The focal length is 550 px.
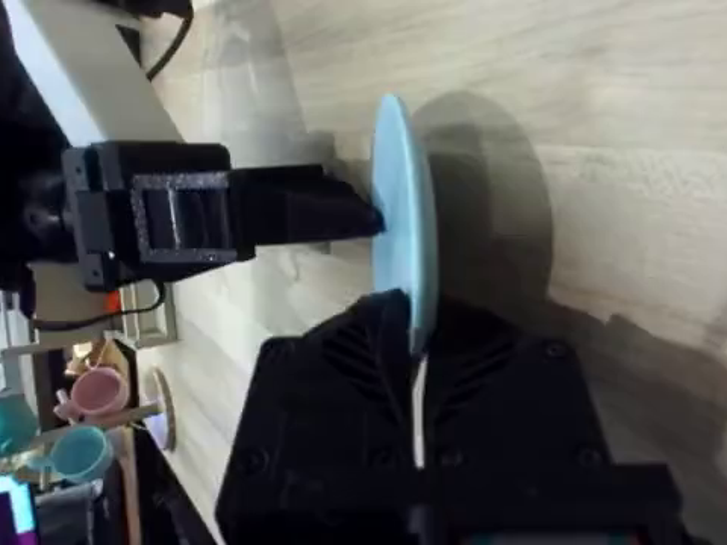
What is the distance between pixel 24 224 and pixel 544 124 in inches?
10.61

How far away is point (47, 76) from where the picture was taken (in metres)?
0.270

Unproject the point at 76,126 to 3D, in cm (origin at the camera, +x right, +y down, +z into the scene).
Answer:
(-13.2, -6.8, 26.9)

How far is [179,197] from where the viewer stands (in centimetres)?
23.9

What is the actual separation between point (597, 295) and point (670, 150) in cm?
5.0

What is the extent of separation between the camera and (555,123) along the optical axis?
178 mm

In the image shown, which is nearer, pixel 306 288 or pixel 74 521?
pixel 306 288

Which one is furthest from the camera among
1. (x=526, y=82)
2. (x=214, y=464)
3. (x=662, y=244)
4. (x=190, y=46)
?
(x=214, y=464)

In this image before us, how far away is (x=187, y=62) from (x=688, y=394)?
46.8 centimetres

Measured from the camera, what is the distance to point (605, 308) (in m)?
0.170

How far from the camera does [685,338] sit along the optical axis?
14.9 centimetres

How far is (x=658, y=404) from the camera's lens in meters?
0.158

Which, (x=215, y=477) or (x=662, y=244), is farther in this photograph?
(x=215, y=477)

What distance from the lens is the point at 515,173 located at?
0.638ft

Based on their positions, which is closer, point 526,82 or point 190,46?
point 526,82

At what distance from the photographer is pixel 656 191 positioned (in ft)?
0.496

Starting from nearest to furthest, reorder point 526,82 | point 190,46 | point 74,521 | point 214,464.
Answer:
point 526,82 → point 190,46 → point 214,464 → point 74,521

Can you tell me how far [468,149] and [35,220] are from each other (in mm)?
226

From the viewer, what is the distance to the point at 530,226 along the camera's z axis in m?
0.191

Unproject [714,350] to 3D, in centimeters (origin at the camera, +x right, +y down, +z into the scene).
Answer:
(9.5, 2.1, 14.3)

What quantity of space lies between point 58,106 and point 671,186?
0.265 m

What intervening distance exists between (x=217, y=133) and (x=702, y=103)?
1.232 feet

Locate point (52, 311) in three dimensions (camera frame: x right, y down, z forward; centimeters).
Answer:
(-34.0, 4.2, 64.1)
